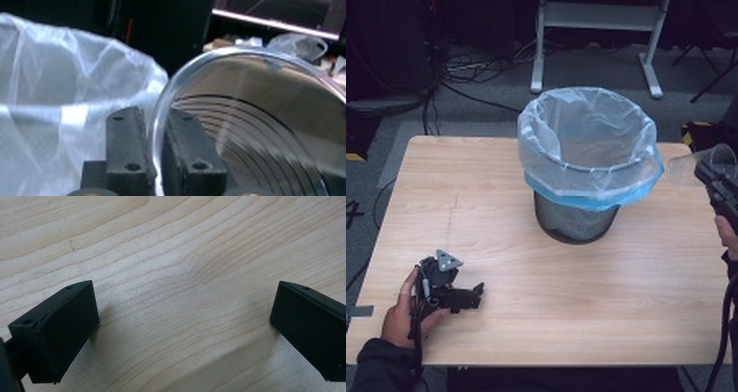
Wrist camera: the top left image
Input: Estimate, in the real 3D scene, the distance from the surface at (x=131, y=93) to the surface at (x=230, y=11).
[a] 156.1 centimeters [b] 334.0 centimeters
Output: a
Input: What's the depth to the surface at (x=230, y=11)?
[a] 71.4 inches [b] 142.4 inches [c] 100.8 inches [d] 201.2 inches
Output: a
